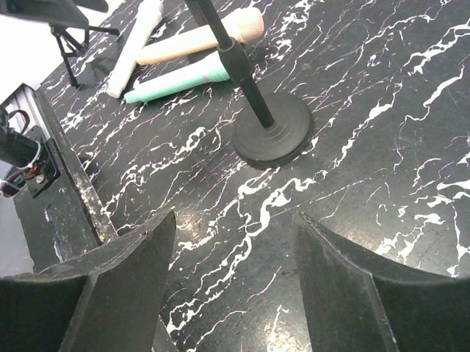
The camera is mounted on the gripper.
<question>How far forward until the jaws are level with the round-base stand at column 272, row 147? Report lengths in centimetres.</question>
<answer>about 17.9 cm</answer>
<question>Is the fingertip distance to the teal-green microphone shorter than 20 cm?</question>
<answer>no</answer>
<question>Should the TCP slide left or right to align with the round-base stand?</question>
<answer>right</answer>
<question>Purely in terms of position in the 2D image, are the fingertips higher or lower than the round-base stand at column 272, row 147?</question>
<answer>lower</answer>
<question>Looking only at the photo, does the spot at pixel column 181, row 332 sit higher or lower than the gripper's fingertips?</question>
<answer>lower</answer>
